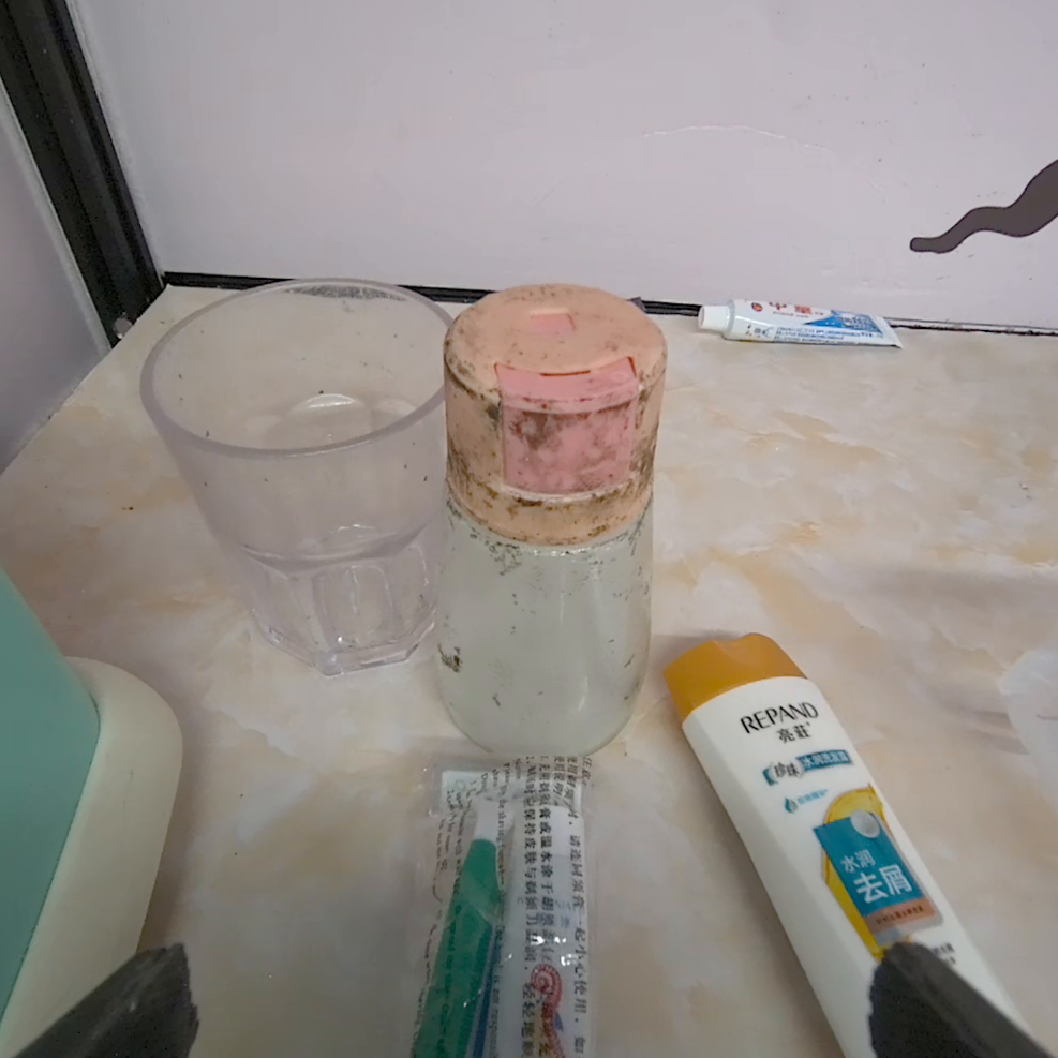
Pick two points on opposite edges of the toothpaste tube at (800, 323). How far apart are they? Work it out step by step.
True size ≈ 10.5 cm
Edges: (699, 317), (892, 329)
Size in pixels = √((892 - 699)² + (329 - 317)²) = 193 px
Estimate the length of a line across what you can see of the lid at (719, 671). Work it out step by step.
True size ≈ 3.6 cm
Edges: (669, 689), (781, 650)
Size in pixels = √((781 - 669)² + (689 - 650)²) = 119 px
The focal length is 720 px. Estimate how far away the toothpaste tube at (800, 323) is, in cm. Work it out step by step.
Depth = focal length · true size / size in pixels = 720 · 10.5 / 193 = 39.2 cm
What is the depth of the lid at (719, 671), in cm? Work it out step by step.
Depth = focal length · true size / size in pixels = 720 · 3.6 / 119 = 21.8 cm
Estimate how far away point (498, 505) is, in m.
0.152
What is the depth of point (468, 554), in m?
0.168
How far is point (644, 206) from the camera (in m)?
0.396
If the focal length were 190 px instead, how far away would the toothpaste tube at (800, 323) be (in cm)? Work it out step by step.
Depth = focal length · true size / size in pixels = 190 · 10.5 / 193 = 10.3 cm
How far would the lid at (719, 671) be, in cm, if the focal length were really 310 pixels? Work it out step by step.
Depth = focal length · true size / size in pixels = 310 · 3.6 / 119 = 9.4 cm
